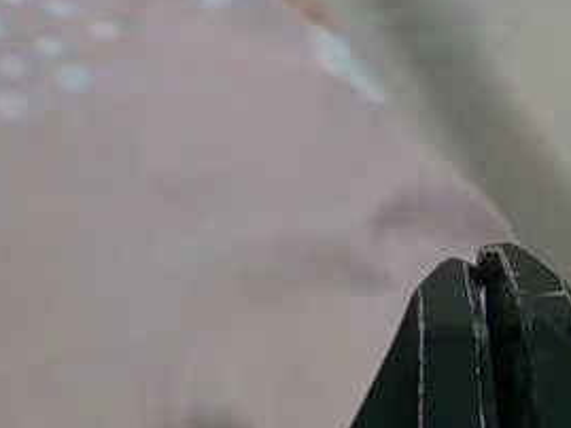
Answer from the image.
- Let me know the depth of the surface at [52, 49]. Measure in millimeters.
- Approximately 179 mm
- closer to camera: the surface at [45, 422] or the surface at [175, 255]?
- The surface at [45, 422]
- What distance separates the surface at [200, 100] from the camera in millimeters?
- Approximately 180 mm
- I want to know how far the surface at [147, 350] is from the camera. Measure in millimeters.
- Approximately 140 mm
- Can you tell how far the surface at [7, 147] is from the camera in millimeters?
- Approximately 162 mm
